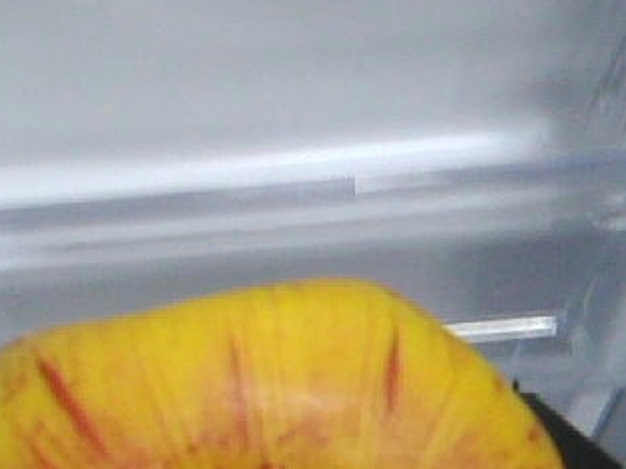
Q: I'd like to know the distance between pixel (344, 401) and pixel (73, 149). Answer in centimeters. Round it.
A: 23 cm
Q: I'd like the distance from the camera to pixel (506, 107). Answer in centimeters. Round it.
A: Around 32 cm.
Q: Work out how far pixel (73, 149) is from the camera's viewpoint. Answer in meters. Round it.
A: Estimated at 0.30 m.
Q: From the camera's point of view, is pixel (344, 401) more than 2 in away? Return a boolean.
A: true
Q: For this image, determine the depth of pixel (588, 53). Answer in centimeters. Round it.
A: It's about 29 cm away.
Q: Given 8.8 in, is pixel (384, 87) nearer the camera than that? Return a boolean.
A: false
